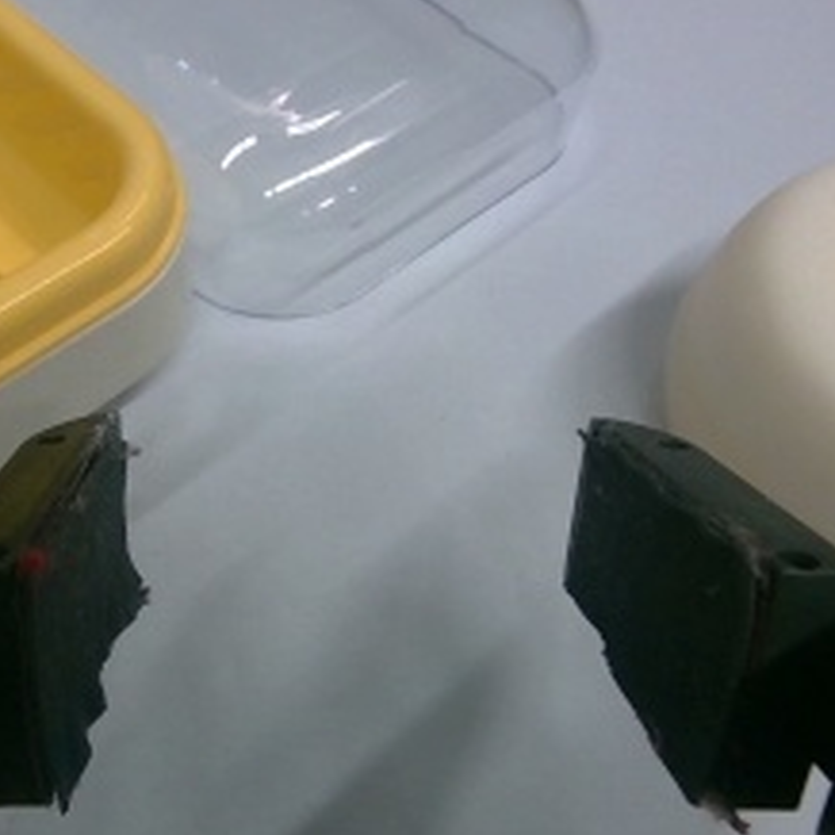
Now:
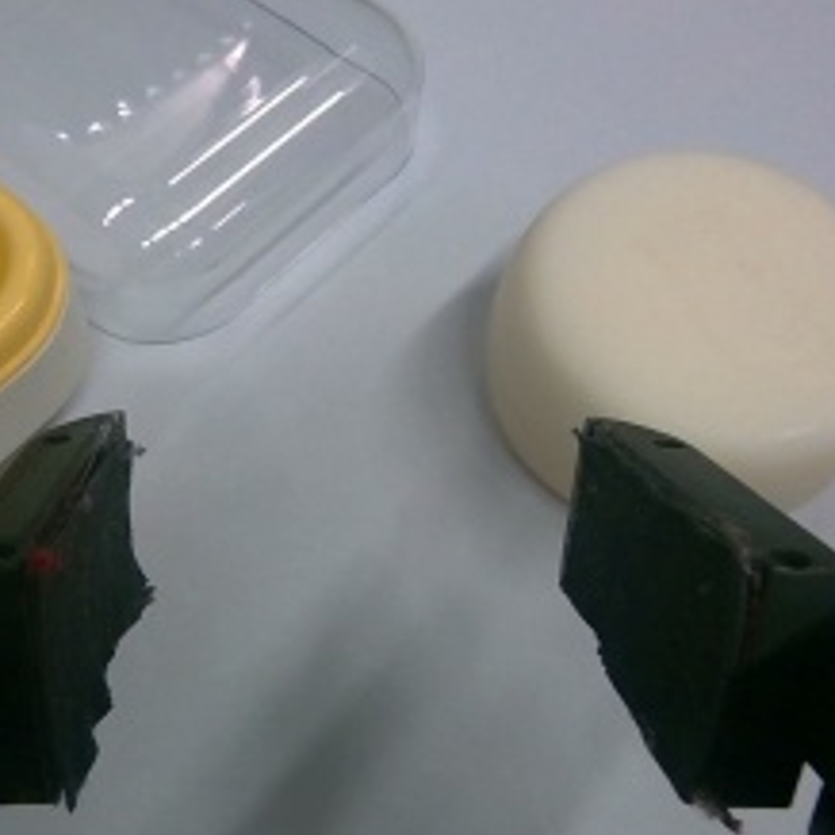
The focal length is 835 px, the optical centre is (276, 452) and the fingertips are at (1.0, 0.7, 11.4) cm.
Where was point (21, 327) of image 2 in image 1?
[113, 265]
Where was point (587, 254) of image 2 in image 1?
[829, 246]
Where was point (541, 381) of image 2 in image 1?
[769, 387]
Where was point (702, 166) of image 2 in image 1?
out of view
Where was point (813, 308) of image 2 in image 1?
out of view
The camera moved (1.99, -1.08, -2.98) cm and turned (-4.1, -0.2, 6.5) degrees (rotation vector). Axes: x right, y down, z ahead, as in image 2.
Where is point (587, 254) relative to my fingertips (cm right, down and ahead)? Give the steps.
Same point in image 1: (829, 246)
Lens distortion: small
With the camera's turn undone = (829, 246) rotated by (4.1, 0.2, -6.5) degrees = (815, 117)
Disparity in x = 815 − 587 = 228 px
Pixels from centre = 815 − 276 = 539 px
Depth = (focal length × move right − pixels from centre × move ahead) / disparity = (835 × 1.99 − 539 × (-2.98)) / 228 = (1661.65 − (-1606.22)) / 228 = 3267.87 / 228 = 14.3 cm
Right of the camera = (x − centre x) × depth / focal length = (587 − 276) × 14.3 / 835 = 5.3 cm
Down from the camera = (y − centre y) × depth / focal length = (254 − 452) × 14.3 / 835 = -3.4 cm
From the fingertips = (right, down, depth) − fingertips = (5.3, -3.4, 14.3) − (1.0, 0.7, 11.4) = (4.3, -4.1, 2.9) cm
Is that point where the fingertips would close? no
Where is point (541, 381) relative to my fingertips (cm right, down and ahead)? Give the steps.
Same point in image 1: (769, 387)
Lens distortion: small
With the camera's turn undone = (769, 387) rotated by (4.1, 0.2, -6.5) degrees = (764, 270)
Disparity in x = 764 − 541 = 223 px
Pixels from centre = 764 − 276 = 488 px
Depth = (focal length × move right − pixels from centre × move ahead) / disparity = (835 × 1.99 − 488 × (-2.98)) / 223 = (1661.65 − (-1454.24)) / 223 = 3115.89 / 223 = 14.0 cm
Right of the camera = (x − centre x) × depth / focal length = (541 − 276) × 14.0 / 835 = 4.4 cm
Down from the camera = (y − centre y) × depth / focal length = (381 − 452) × 14.0 / 835 = -1.2 cm
From the fingertips = (right, down, depth) − fingertips = (4.4, -1.2, 14.0) − (1.0, 0.7, 11.4) = (3.4, -1.9, 2.6) cm
Is that point where the fingertips would close? no
